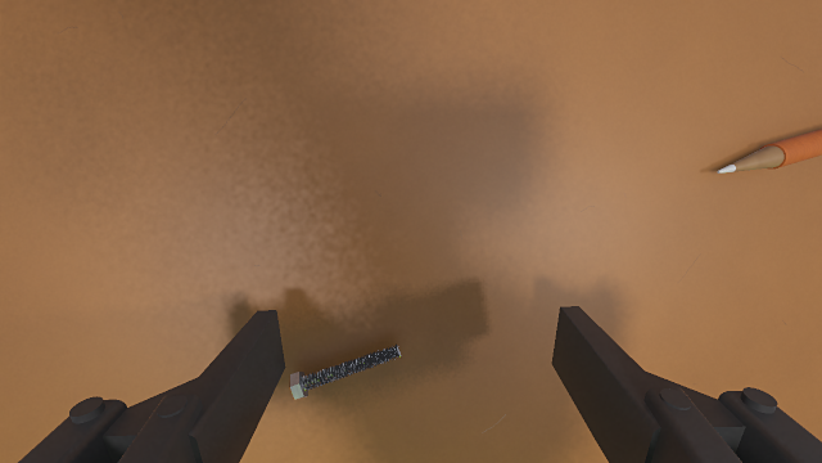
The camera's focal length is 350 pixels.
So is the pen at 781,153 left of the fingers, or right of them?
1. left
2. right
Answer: 2.
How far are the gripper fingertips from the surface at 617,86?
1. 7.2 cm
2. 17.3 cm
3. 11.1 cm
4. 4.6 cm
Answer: 3.
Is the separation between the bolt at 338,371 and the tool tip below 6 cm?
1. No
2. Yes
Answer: 2.
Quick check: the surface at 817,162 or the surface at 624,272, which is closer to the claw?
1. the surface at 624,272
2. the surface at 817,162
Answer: 1.
